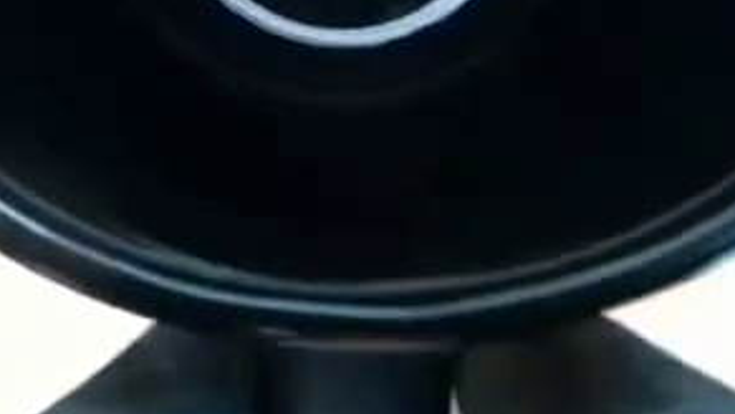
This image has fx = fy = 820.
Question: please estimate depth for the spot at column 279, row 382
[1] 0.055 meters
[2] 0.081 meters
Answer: [2] 0.081 meters

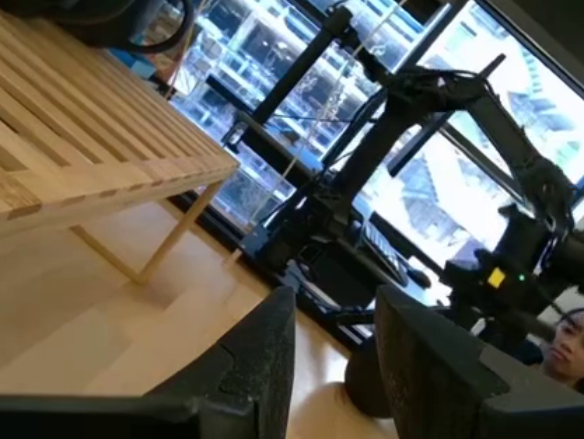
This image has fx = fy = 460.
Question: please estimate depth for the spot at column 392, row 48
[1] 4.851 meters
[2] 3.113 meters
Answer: [2] 3.113 meters

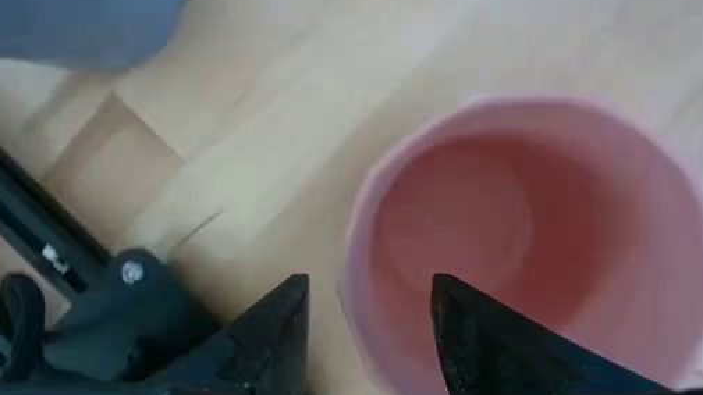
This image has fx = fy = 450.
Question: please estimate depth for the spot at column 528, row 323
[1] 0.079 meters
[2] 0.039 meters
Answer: [1] 0.079 meters

